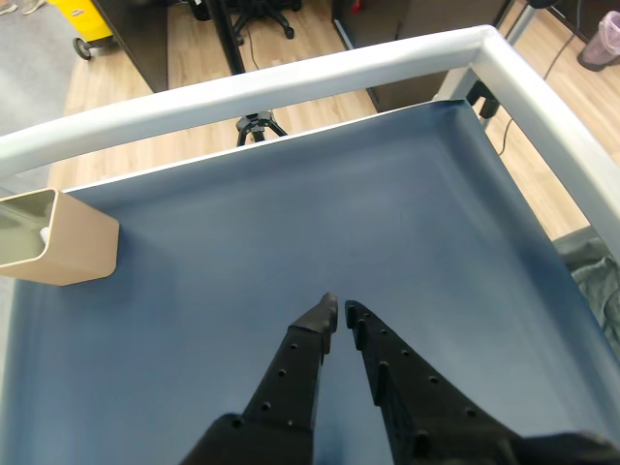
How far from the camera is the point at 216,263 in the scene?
0.653 feet

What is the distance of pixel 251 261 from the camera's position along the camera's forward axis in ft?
0.650

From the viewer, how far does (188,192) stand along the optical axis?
0.721 ft

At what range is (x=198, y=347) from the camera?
17.9 cm

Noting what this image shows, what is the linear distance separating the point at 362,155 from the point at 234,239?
0.141 m

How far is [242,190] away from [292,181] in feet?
0.151

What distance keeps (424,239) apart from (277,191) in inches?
5.23

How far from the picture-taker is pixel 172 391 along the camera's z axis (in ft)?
0.562

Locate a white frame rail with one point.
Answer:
(292, 81)

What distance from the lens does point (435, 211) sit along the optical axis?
0.674ft

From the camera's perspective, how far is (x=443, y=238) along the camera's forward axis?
0.197 m

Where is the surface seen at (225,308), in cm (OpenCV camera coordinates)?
(-6.1, 6.0, 18.7)

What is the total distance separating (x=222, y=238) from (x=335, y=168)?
0.396ft

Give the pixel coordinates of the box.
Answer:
(58, 252)

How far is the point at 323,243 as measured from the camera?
0.200 metres

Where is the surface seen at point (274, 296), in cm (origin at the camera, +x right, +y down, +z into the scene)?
(-2.2, 5.1, 18.8)
